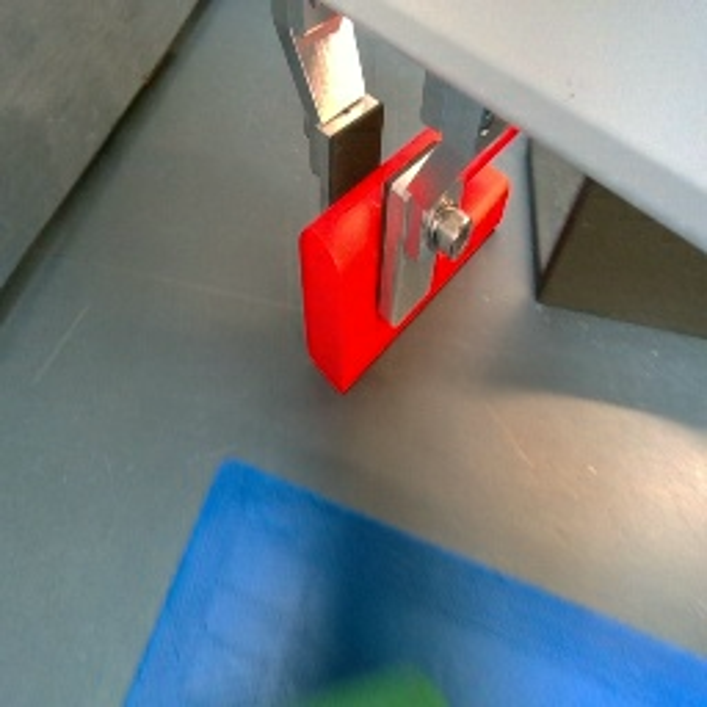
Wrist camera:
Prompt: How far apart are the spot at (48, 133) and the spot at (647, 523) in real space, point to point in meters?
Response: 0.262

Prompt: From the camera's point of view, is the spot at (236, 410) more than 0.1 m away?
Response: Yes.

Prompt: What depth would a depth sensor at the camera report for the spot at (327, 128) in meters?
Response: 0.132

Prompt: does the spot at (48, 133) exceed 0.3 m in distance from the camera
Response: No.

